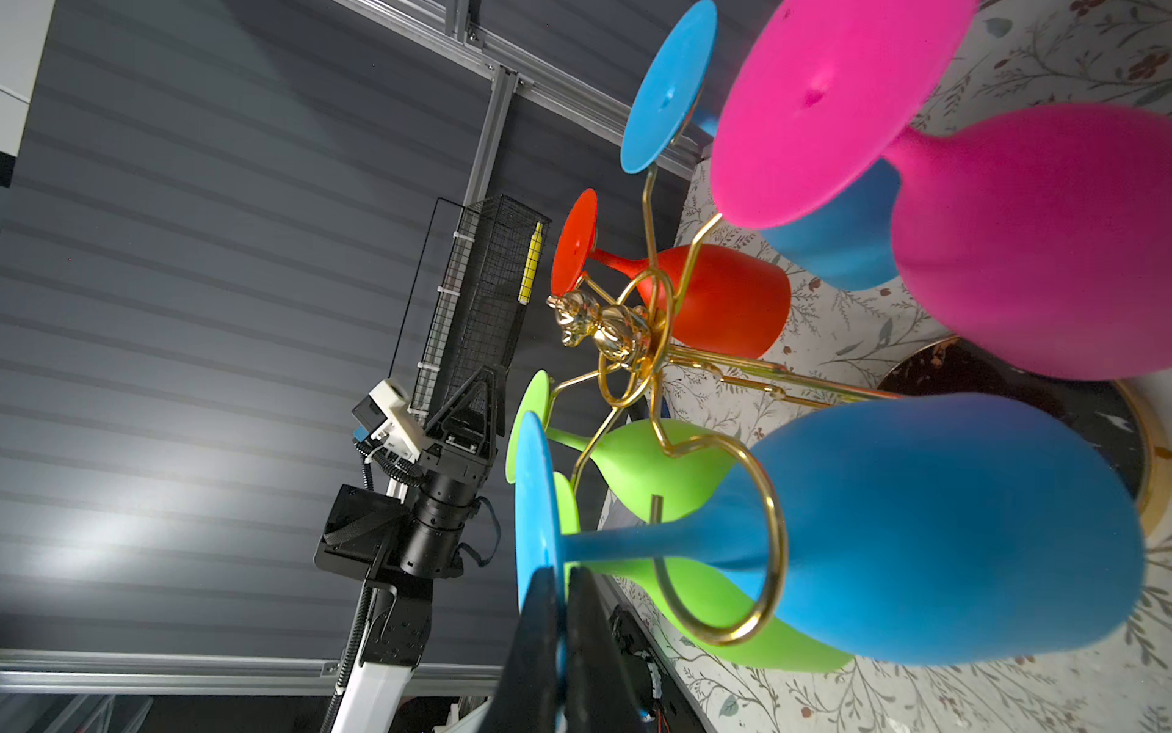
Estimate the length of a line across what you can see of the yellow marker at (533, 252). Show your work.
Real span ≈ 11.7 cm
Edge pixels: (522, 304), (540, 222)
Apparent span = √((540 − 522)² + (304 − 222)²) = 84 px
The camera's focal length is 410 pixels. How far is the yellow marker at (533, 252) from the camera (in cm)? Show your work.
Distance from the camera = focal length × real span / apparent span = 410 × 11.7 / 84 = 57.1 cm
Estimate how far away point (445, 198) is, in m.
0.690
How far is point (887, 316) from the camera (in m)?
0.380
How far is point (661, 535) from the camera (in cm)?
10.8
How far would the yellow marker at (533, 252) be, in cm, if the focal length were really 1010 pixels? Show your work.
Distance from the camera = focal length × real span / apparent span = 1010 × 11.7 / 84 = 140.7 cm
